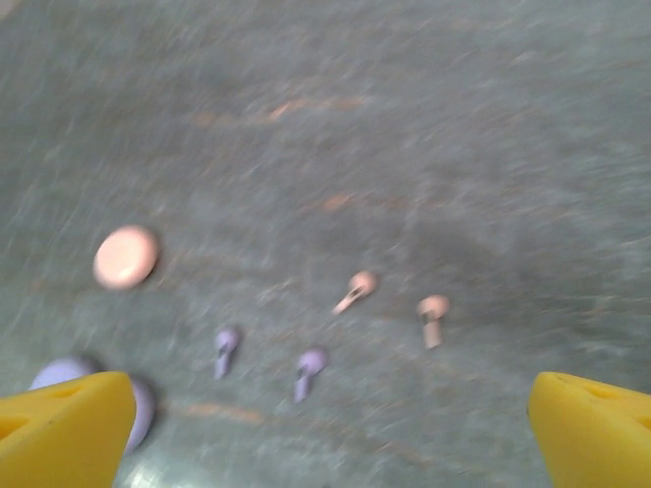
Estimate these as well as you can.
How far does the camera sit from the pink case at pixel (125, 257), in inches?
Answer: 12.3 inches
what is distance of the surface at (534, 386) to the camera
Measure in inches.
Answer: 3.6 inches
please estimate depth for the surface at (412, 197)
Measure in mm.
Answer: 308 millimeters
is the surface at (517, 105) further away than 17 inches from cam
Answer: No
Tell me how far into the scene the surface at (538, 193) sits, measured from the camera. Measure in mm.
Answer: 290 millimeters
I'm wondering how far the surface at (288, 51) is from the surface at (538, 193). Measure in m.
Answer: 0.270 meters
